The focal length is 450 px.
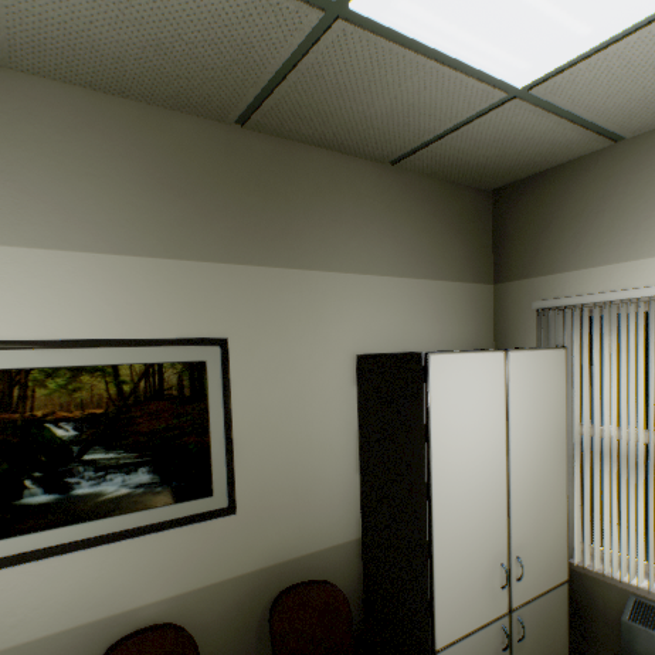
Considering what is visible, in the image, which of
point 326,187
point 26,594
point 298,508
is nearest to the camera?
point 26,594

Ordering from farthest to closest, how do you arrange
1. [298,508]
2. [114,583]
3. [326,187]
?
[326,187] > [298,508] > [114,583]

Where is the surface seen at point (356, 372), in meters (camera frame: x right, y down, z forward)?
(0.17, 0.27, 2.63)

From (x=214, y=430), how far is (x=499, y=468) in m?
1.54

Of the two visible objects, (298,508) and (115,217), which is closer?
(115,217)

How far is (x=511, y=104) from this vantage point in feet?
7.53

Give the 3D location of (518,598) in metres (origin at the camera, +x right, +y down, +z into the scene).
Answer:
(1.10, 1.56, 2.45)

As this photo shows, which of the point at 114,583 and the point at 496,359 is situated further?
the point at 496,359

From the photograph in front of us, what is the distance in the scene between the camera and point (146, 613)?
197cm

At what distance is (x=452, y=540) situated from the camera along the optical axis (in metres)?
2.19

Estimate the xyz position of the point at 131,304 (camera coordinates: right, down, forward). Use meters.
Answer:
(-0.88, -0.10, 2.06)

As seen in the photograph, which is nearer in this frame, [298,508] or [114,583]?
[114,583]

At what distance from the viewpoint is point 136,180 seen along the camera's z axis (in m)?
2.13

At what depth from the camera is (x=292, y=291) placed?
2.52m

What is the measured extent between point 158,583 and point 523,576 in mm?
2010

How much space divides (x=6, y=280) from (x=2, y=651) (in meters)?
1.48

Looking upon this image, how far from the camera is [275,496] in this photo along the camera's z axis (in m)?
2.37

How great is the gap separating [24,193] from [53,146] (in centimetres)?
23

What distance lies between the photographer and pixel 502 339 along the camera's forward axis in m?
3.38

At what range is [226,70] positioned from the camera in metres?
1.96

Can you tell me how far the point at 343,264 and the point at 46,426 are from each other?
1718 mm

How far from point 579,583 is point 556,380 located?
4.53 feet

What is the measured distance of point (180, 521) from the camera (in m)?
2.06
